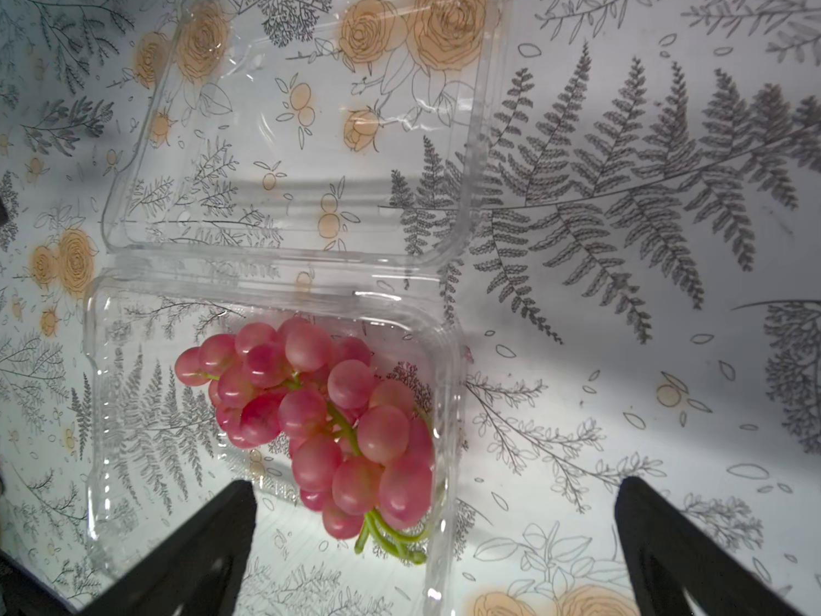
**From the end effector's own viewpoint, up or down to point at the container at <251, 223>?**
Up.

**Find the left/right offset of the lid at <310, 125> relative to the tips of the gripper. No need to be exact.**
Left: 60 mm.

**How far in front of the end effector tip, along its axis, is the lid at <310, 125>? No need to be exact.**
131 mm.

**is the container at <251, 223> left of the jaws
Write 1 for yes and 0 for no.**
1

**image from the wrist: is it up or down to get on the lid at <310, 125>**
Up.

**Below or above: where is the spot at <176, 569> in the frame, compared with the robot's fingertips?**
Below.

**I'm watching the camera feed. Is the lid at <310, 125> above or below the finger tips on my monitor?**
Above.

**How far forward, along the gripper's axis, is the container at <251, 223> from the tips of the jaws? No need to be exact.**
128 mm.

